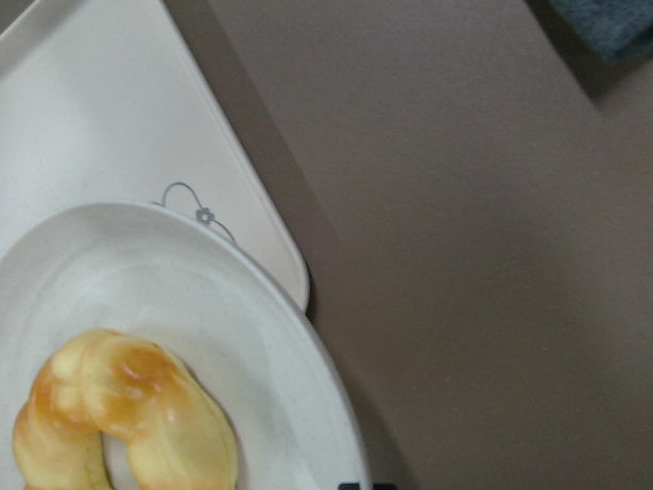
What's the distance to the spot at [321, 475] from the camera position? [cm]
17.0 cm
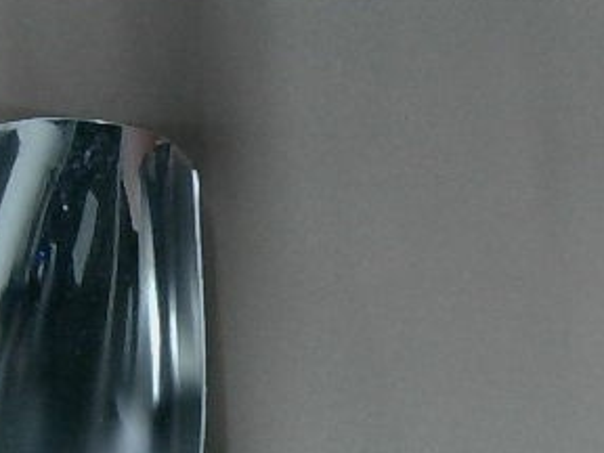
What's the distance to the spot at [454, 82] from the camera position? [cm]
29.9 cm
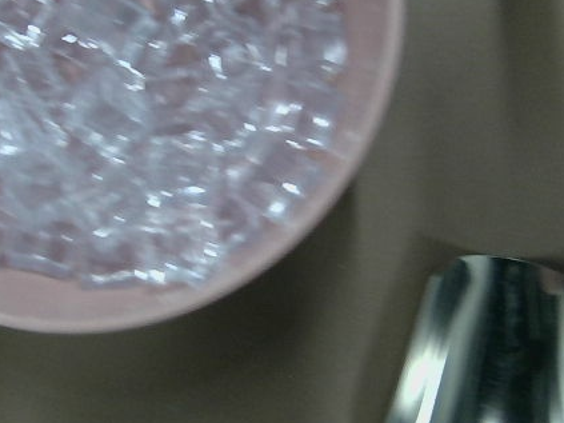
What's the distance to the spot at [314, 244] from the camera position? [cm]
28.4 cm
